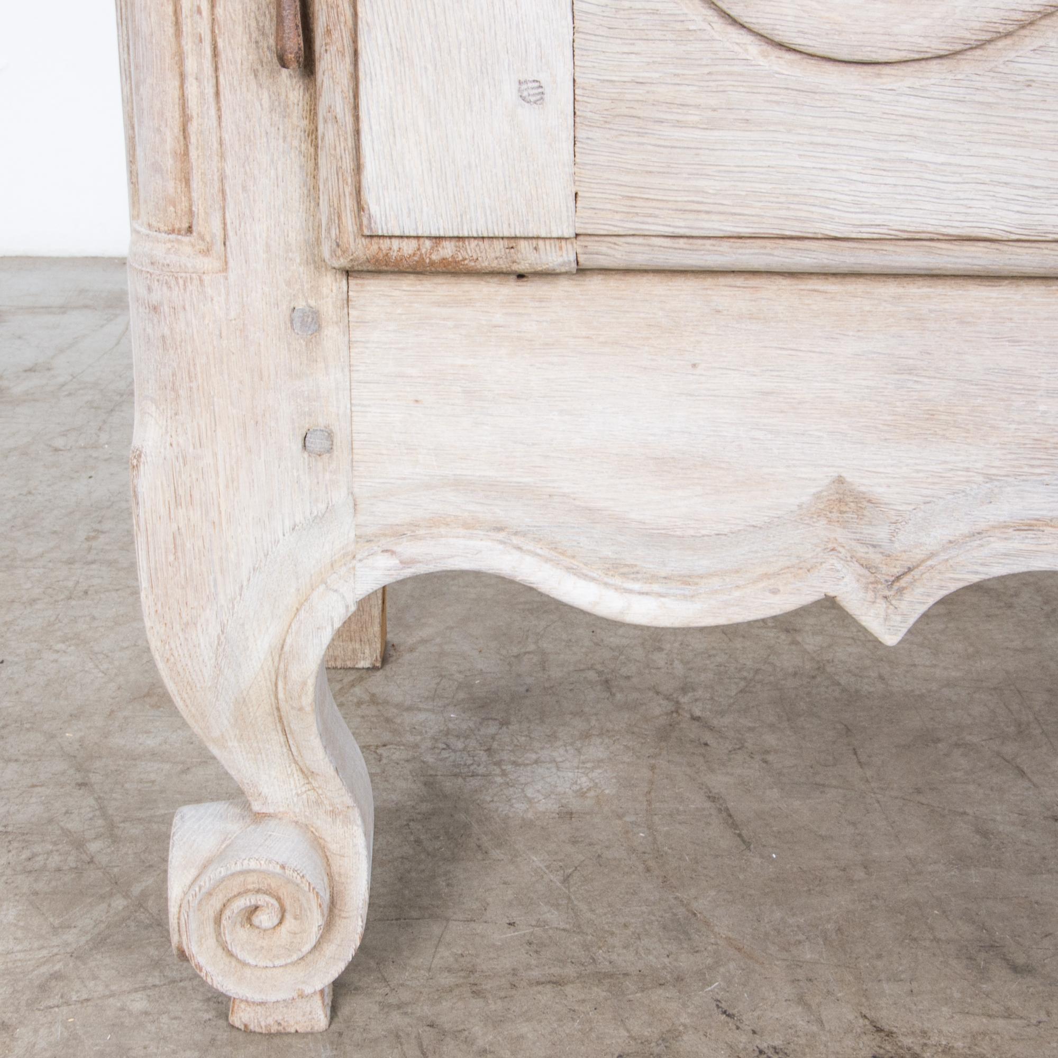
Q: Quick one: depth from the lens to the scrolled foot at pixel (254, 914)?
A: roughly 95.0 centimeters
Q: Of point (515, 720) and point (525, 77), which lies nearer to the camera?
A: point (525, 77)
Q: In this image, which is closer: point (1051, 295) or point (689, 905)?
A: point (1051, 295)
